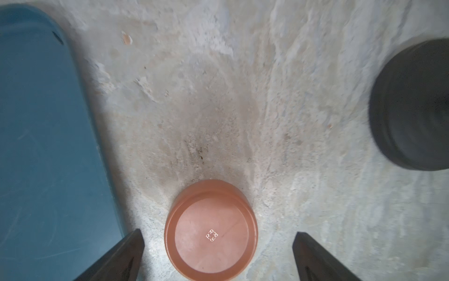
- Robot, how far are your fingertips from the brown lid at 211,234? Report lengths in cm.
= 4.8
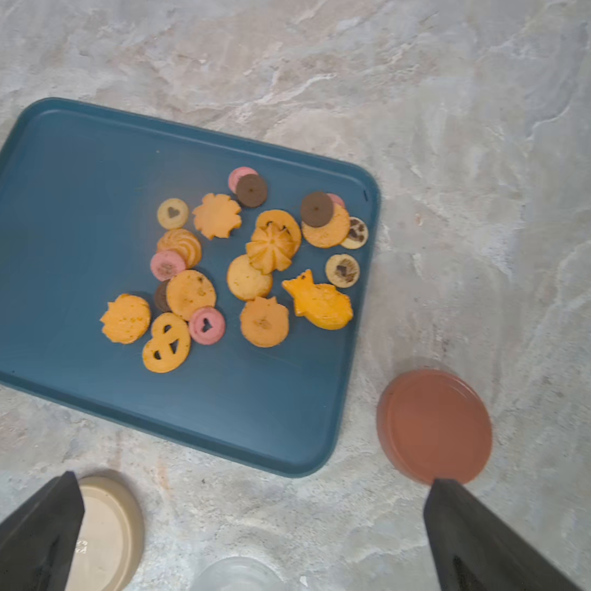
- Robot, how far are your fingertips from the terracotta lid at 435,426? Report lengths in cm.
= 24.4
